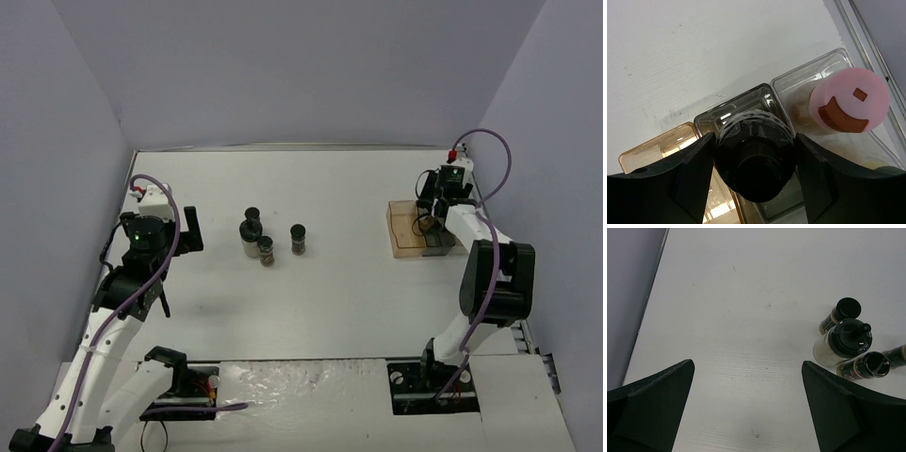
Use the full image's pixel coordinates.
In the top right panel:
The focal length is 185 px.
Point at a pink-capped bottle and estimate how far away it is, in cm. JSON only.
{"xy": [850, 100], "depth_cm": 12.5}
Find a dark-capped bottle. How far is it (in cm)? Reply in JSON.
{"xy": [753, 140], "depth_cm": 11.0}
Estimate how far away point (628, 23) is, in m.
0.242
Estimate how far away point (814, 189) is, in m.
0.094
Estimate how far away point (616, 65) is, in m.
0.239
